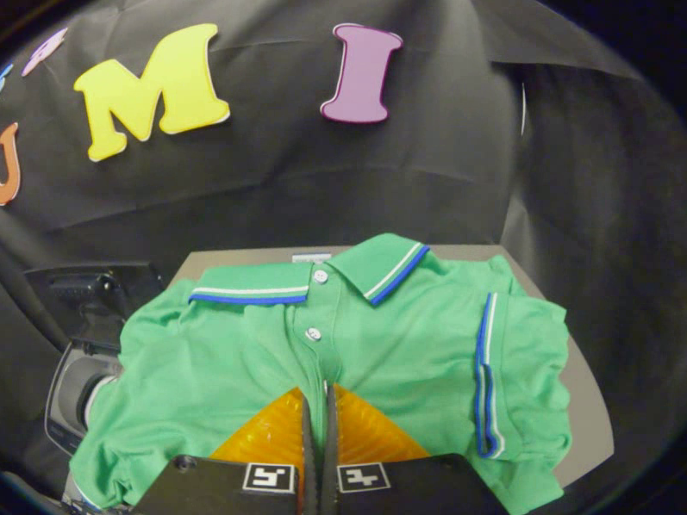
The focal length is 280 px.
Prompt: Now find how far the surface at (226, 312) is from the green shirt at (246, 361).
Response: About 0.056m apart.

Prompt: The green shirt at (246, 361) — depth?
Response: Maybe 0.144m.

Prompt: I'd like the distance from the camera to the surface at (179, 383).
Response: 0.124m or so.

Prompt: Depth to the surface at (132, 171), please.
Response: Depth: 0.467m.

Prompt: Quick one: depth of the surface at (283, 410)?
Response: 0.099m from the camera.

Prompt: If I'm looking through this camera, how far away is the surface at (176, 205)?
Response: Close to 0.543m.

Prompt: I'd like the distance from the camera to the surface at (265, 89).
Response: About 0.433m from the camera.

